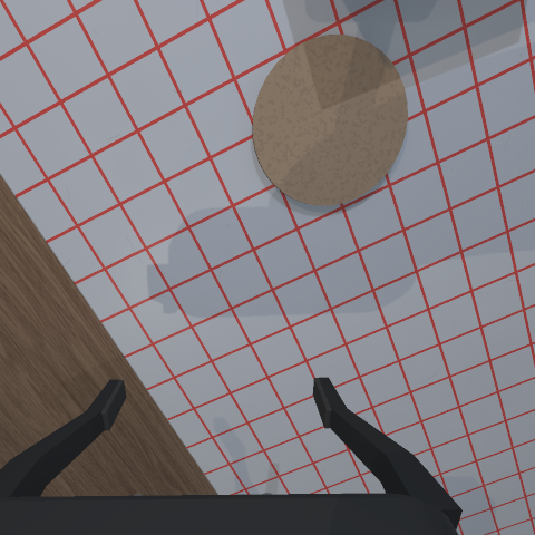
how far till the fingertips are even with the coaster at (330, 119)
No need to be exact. I'd say 6 cm.
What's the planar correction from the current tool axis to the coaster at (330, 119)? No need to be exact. Jog 6 cm to the right and 13 cm up.
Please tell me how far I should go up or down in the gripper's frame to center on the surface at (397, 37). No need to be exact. Move 18 cm up.
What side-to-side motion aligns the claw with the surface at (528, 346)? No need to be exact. It comes to 23 cm to the right.
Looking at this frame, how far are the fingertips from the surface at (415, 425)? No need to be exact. 19 cm away.
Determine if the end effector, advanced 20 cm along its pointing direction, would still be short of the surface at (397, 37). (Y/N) N
